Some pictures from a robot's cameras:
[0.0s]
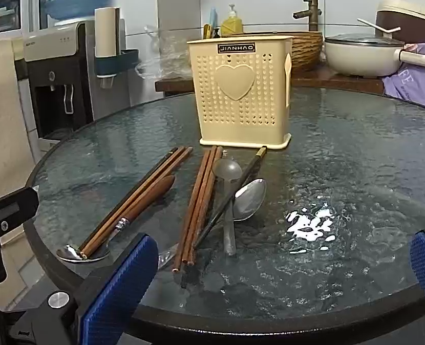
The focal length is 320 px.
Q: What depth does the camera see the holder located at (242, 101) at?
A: 42.5 centimetres.
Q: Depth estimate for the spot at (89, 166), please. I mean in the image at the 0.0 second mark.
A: 45.5 centimetres.
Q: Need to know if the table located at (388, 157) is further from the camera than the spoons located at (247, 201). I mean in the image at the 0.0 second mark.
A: Yes.
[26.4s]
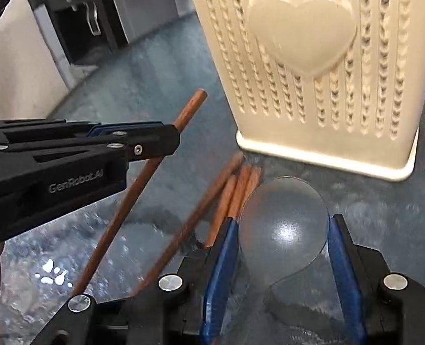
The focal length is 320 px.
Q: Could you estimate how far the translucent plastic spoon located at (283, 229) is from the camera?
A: 12.0 centimetres.
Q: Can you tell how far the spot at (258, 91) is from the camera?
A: 19.1 centimetres.
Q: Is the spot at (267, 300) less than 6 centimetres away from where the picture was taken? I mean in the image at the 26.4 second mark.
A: No.
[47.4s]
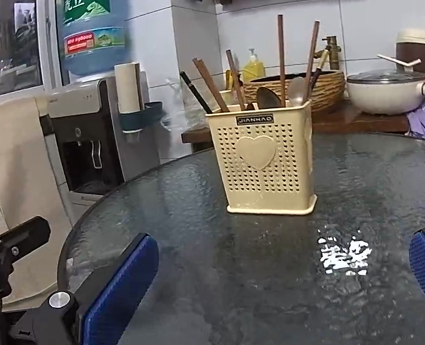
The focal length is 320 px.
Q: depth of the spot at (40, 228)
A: 18.8 centimetres.
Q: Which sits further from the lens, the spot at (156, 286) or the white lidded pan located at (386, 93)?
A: The white lidded pan located at (386, 93).
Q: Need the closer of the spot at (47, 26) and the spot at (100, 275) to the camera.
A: The spot at (100, 275).
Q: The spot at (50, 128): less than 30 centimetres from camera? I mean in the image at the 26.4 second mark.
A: Yes.
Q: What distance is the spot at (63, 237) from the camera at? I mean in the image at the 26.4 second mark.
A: 23.8 centimetres.
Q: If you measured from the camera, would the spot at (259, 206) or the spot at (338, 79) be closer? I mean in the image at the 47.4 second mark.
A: The spot at (259, 206).
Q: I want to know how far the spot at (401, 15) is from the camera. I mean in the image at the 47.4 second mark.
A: 105.0 centimetres.
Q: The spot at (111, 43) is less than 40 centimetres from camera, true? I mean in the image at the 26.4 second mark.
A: No.
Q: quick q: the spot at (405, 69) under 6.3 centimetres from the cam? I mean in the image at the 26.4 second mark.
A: No.
